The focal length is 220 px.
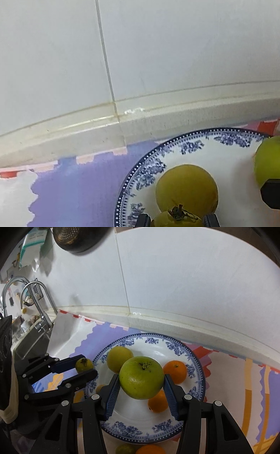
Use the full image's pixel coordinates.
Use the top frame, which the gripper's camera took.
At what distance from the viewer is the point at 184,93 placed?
0.258 meters

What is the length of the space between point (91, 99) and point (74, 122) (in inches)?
1.29

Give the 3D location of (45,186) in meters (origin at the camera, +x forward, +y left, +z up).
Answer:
(0.229, 0.112, -0.077)

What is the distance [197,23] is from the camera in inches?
8.61

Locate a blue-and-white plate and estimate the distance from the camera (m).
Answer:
(179,150), 0.236 m

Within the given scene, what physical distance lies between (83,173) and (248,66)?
9.29 inches

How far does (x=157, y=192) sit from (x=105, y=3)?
0.598 ft

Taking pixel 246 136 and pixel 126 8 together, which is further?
pixel 246 136

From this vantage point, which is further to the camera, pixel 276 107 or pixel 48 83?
pixel 276 107

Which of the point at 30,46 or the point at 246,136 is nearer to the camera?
the point at 30,46

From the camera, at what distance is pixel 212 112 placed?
0.257 metres

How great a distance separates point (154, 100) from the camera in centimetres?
25.7

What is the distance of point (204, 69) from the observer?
24.6 centimetres

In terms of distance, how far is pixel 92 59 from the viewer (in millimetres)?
225

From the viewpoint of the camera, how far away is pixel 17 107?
23.2 cm

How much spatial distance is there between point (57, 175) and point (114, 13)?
0.608 feet

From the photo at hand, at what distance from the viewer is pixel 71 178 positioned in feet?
0.755

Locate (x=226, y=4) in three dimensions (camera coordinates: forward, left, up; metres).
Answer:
(0.210, -0.087, 0.127)

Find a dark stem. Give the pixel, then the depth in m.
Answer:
(179, 213), 0.096 m
